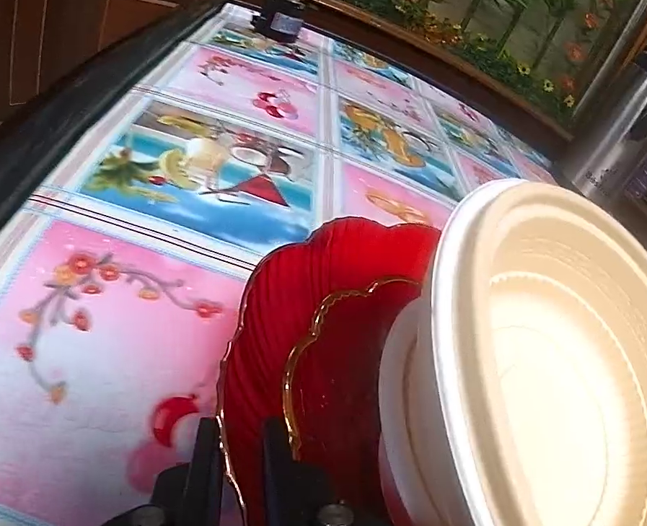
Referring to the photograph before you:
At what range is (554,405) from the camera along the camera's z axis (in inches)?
5.76

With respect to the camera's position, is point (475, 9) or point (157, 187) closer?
point (157, 187)

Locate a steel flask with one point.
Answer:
(627,124)

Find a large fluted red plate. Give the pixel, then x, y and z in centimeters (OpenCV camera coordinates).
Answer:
[317, 274], at (-0.2, 0.4, 14.6)

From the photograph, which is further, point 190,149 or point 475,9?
point 475,9

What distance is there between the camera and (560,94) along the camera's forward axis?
4.459ft

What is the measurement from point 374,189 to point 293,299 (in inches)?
7.84

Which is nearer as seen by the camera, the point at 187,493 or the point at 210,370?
the point at 187,493

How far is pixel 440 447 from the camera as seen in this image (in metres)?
0.078

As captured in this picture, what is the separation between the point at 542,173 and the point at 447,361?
667 mm

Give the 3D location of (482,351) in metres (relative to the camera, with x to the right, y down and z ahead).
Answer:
(0.032, 0.016, 0.082)

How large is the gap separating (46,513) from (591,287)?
0.687ft

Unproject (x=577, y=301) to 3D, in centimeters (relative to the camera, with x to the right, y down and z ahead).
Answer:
(10.3, 1.2, 15.7)

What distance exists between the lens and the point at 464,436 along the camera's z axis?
0.074 metres

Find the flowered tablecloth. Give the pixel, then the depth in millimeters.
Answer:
(101,333), 149 millimeters

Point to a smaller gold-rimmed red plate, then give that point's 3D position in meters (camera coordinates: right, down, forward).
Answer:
(339, 361), at (0.005, 0.029, 0.128)

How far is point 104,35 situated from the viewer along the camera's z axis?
45.10 inches

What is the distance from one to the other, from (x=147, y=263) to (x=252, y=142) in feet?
0.467

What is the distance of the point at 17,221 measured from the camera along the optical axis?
166mm

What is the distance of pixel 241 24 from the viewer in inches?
20.60

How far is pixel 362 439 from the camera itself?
0.116m
